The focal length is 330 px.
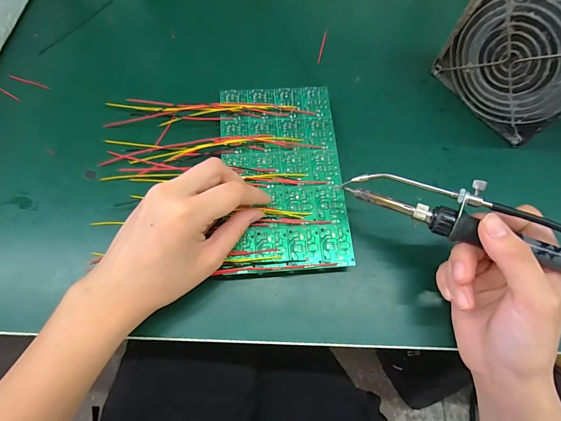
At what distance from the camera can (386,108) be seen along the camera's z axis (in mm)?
327

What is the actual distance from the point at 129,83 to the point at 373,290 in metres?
0.295

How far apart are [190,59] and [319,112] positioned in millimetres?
150

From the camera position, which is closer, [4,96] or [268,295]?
[268,295]

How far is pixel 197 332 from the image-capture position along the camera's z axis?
24.2cm

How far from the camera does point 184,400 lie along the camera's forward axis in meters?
0.321

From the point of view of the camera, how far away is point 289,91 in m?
0.315

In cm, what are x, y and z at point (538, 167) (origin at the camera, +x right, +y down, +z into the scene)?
(25.0, -4.2, 31.8)

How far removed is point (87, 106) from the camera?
0.310m

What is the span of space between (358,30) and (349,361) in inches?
32.85

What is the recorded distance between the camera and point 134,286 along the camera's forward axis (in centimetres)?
20.7

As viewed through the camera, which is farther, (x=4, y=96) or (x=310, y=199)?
(x=4, y=96)

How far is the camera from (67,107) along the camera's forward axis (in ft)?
1.011

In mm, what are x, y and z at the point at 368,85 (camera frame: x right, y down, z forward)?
(91, -128, 338)

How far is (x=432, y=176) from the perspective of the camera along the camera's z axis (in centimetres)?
30.3

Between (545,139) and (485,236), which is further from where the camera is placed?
(545,139)

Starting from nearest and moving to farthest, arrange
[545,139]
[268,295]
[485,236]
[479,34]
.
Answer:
[485,236] < [268,295] < [479,34] < [545,139]

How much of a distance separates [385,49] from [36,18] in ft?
1.246

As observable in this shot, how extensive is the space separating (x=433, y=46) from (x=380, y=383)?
868mm

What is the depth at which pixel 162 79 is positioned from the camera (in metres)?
0.328

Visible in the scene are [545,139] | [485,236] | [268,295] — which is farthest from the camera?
[545,139]

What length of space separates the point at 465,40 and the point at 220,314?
1.058 ft

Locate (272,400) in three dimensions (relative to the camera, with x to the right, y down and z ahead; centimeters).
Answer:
(-0.9, 21.0, 36.4)
